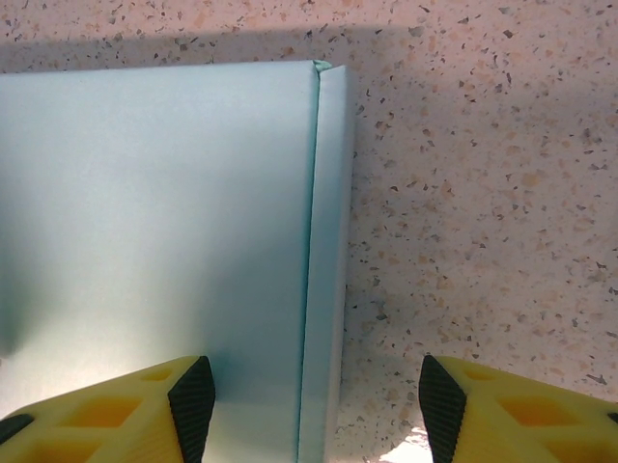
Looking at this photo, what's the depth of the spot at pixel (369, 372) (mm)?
127 millimeters
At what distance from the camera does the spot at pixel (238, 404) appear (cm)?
9.4 centimeters
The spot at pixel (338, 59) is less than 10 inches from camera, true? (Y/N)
Y
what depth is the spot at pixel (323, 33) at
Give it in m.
0.128 meters
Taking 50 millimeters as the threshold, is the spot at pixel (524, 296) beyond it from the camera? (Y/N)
Y
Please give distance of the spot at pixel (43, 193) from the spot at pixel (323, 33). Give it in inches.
3.9 inches
